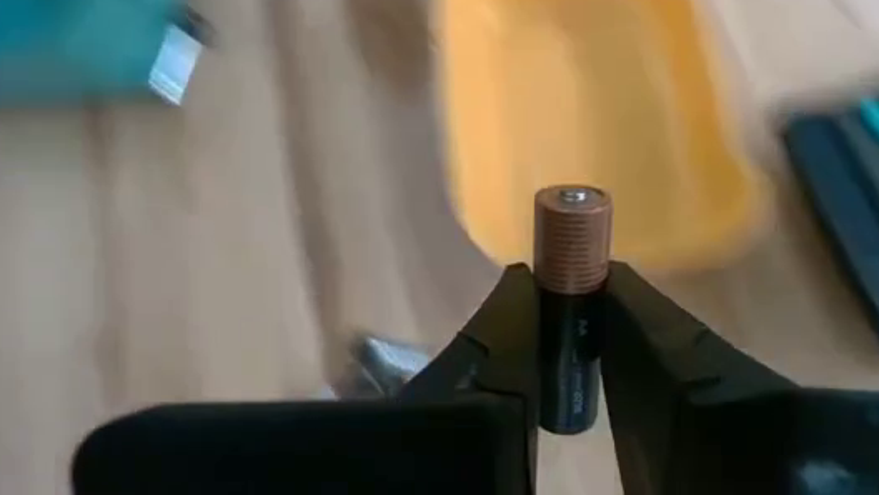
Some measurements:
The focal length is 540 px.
toward the copper-ended battery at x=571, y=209, the camera-relative depth direction for the yellow bin at x=580, y=94: closer
Relative to the teal bin at x=84, y=29, the yellow bin at x=580, y=94 is on the right in the image.
the teal bin at x=84, y=29 is the destination; in depth from the camera, the copper-ended battery goes farther
The vertical direction in the picture that takes the copper-ended battery to the teal bin at x=84, y=29 is up.
The teal bin at x=84, y=29, when compared with the copper-ended battery in the photo, sits on the left.
Looking at the image, the yellow bin at x=580, y=94 is positioned relative to the copper-ended battery in this vertical direction: up.
